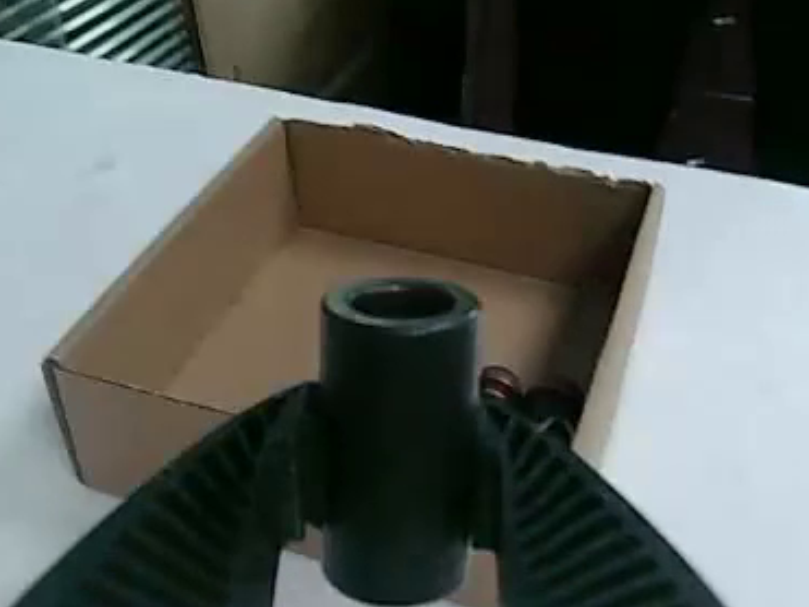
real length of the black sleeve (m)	0.045
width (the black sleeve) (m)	0.023
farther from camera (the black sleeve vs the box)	box
